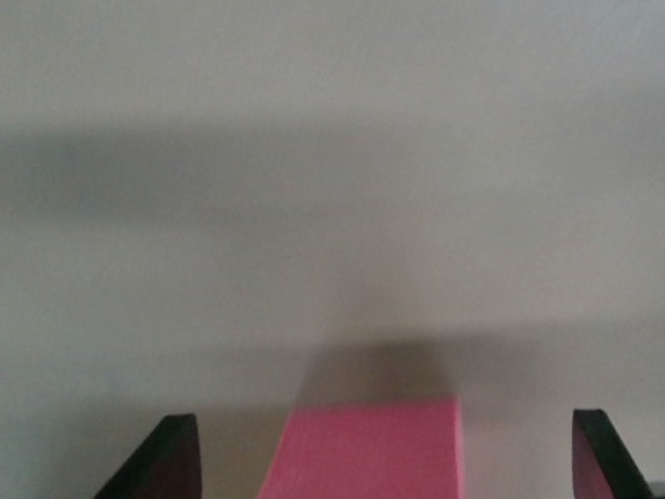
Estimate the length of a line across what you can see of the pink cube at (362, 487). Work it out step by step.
Actual span ≈ 5.5 cm
Edges: (262, 487), (461, 487)
Apparent span = 461 - 262 = 199 px
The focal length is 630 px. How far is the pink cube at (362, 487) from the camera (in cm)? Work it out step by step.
Distance from the camera = focal length × actual span / apparent span = 630 × 5.5 / 199 = 17.4 cm
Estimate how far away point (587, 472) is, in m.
0.133
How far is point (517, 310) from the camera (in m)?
0.211
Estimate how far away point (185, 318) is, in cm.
21.3
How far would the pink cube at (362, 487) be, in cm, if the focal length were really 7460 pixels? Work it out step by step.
Distance from the camera = focal length × actual span / apparent span = 7460 × 5.5 / 199 = 206.2 cm
